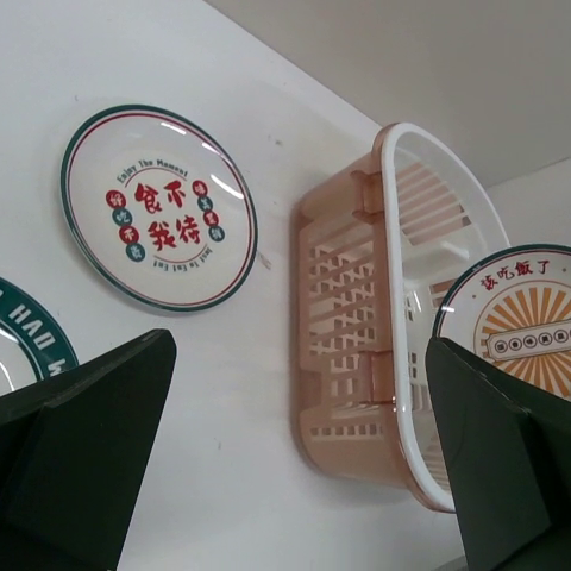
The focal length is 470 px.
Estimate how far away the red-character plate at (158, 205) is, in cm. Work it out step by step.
Physical span ~ 19.8 cm
Edges: (89, 120), (229, 296)
Span in the image = sqrt((229 - 89)**2 + (296 - 120)**2) = 225 px
Depth = focal length * physical span / span in the image = 470 * 19.8 / 225 = 41.4 cm
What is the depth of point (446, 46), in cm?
64.3
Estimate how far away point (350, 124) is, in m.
0.74
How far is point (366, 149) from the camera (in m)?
0.76
